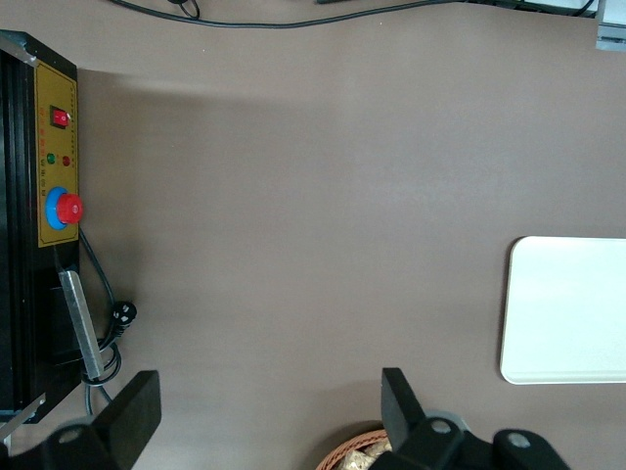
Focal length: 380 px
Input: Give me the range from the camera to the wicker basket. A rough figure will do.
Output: 0.59 metres.
